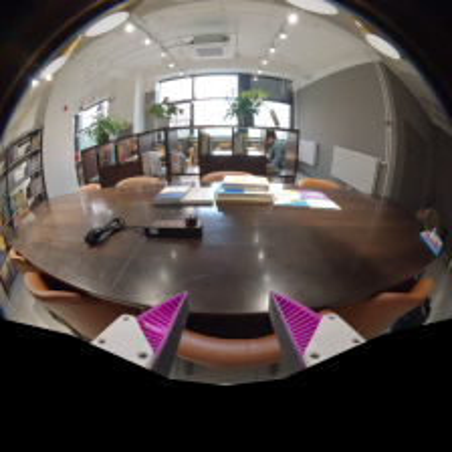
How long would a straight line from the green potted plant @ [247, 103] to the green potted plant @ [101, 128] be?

The distance of the green potted plant @ [247, 103] from the green potted plant @ [101, 128] is about 208.7 centimetres.

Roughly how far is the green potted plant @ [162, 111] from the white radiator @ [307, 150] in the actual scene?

In the real scene, the green potted plant @ [162, 111] and the white radiator @ [307, 150] are separated by 445.8 centimetres, point to point.

